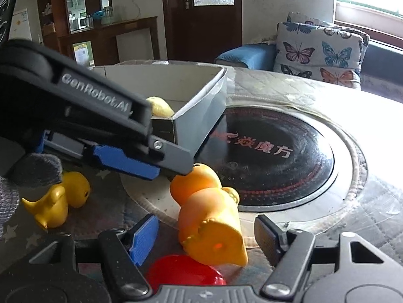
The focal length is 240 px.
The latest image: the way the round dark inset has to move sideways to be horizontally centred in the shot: left.
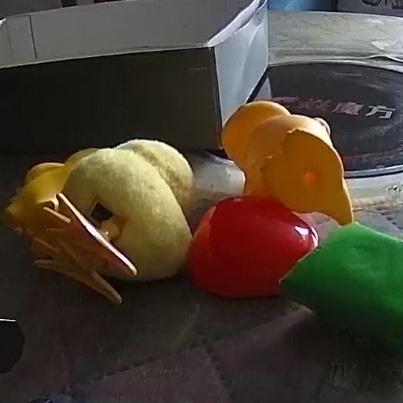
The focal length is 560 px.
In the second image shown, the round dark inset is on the right.
